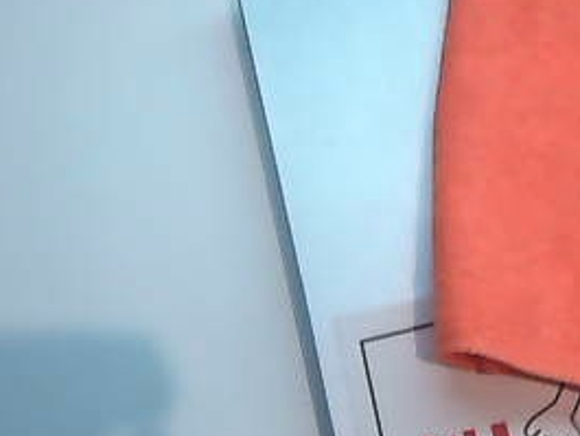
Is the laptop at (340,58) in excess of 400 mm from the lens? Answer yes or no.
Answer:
no
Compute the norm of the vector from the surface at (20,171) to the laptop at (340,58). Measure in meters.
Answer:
The distance is about 0.119 m.
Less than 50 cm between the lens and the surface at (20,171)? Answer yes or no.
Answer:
yes
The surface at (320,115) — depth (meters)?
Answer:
Somewhere near 0.332 m.
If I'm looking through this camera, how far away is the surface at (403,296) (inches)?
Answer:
It's roughly 12.4 in from the lens.
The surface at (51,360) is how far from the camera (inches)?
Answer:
Around 13.5 in.
